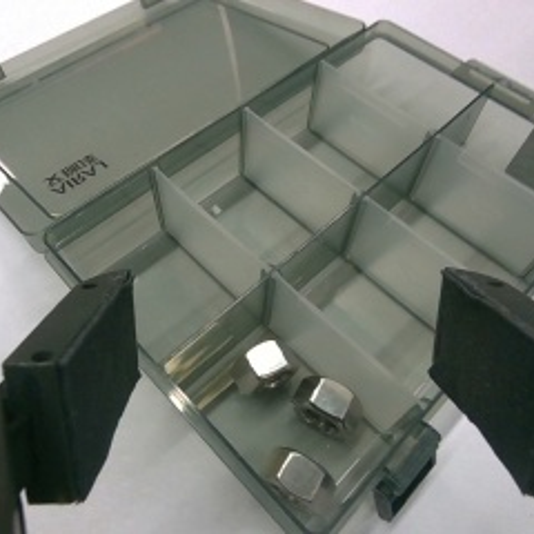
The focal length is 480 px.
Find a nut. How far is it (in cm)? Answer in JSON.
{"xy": [325, 403], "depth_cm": 16.0}
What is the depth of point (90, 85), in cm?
27.0
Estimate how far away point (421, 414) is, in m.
0.140
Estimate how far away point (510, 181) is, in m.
0.186
